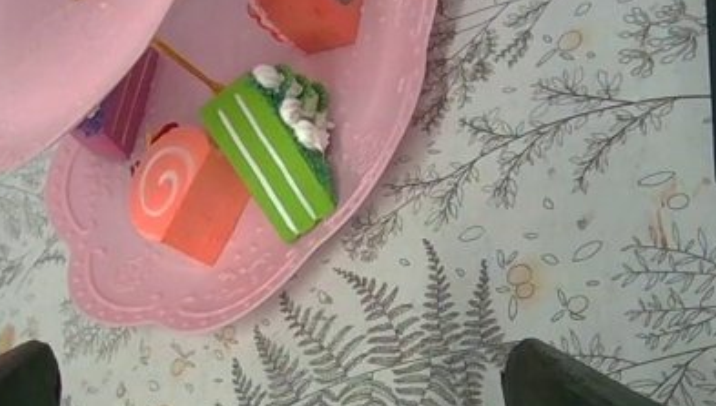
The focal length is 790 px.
Is it the spot at (x=460, y=31) or the spot at (x=549, y=365) that's closer to the camera?
The spot at (x=549, y=365) is closer to the camera.
What's the spatial distance between the spot at (x=549, y=365) and the spot at (x=412, y=405)?
Close to 16.5 cm.
Is the spot at (x=345, y=6) nearer to the camera than the spot at (x=691, y=375), or the other way round?
The nearer one is the spot at (x=691, y=375).
